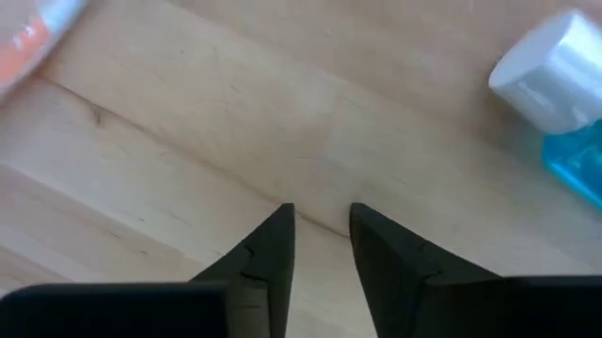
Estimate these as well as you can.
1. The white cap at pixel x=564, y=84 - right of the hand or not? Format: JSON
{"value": true}
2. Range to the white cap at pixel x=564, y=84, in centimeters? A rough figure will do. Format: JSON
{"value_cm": 7}
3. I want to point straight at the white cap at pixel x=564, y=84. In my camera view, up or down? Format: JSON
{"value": "up"}
